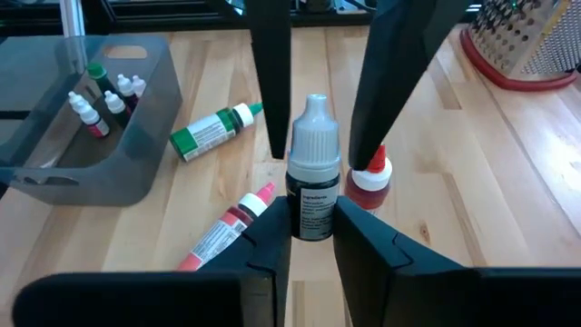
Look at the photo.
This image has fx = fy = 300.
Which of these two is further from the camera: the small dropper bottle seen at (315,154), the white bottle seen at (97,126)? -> The white bottle
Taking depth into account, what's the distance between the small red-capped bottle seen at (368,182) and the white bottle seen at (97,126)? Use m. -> 0.32 meters
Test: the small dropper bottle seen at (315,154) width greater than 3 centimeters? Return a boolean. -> False
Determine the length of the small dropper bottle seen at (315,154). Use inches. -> 2 inches
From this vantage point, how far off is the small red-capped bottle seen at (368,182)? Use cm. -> 21 centimeters
